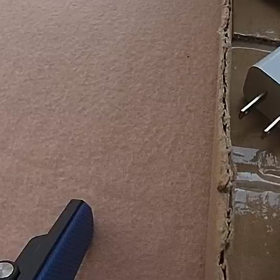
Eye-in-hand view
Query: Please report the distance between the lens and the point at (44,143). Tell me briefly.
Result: Depth: 14.4 centimeters.
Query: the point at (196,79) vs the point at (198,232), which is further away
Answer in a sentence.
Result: The point at (196,79) is farther.
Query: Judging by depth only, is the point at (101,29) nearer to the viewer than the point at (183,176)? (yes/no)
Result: no
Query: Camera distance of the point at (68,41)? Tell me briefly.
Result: Somewhere near 17.4 centimeters.
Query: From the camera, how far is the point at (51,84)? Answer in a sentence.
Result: The depth is 16.0 centimeters.
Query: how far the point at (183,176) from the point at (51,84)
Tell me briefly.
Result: Somewhere around 8.1 centimeters.
